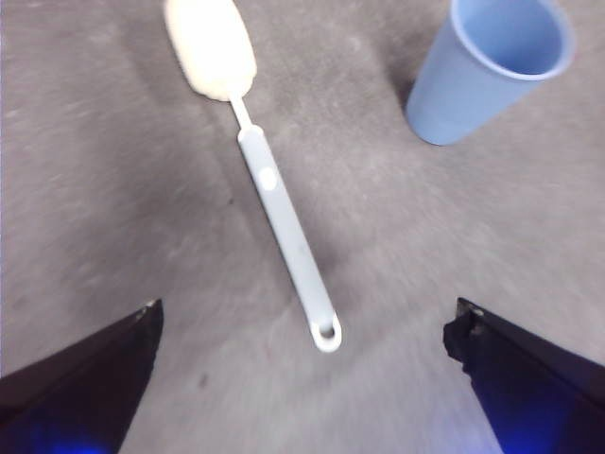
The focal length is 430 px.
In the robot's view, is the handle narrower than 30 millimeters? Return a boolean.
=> True
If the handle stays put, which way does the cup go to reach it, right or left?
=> Left
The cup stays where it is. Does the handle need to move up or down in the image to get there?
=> Up
